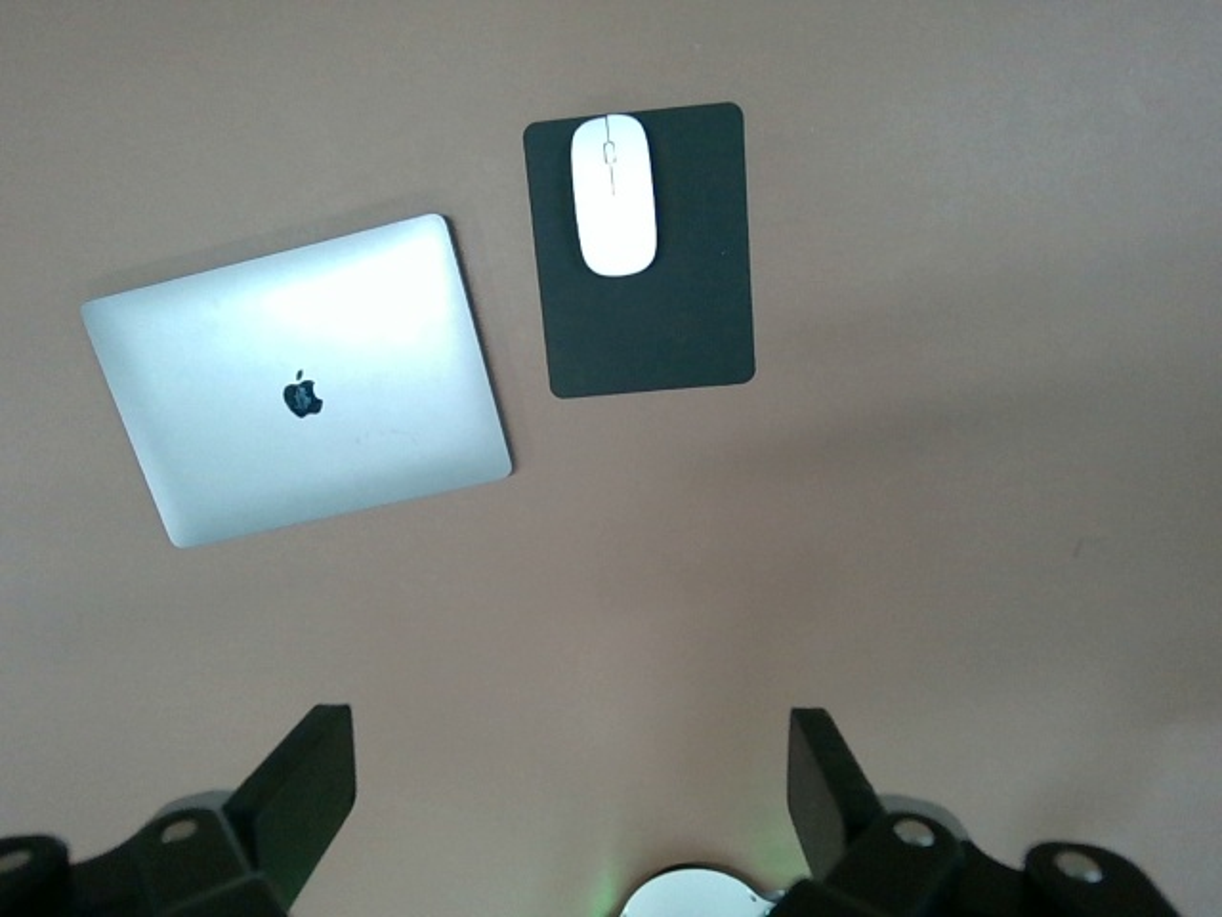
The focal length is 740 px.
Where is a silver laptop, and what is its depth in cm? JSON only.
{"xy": [302, 383], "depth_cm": 59.7}
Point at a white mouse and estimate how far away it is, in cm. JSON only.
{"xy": [613, 172], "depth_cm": 53.8}
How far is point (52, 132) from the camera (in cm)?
56.1
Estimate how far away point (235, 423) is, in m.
0.61
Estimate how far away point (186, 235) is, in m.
0.58
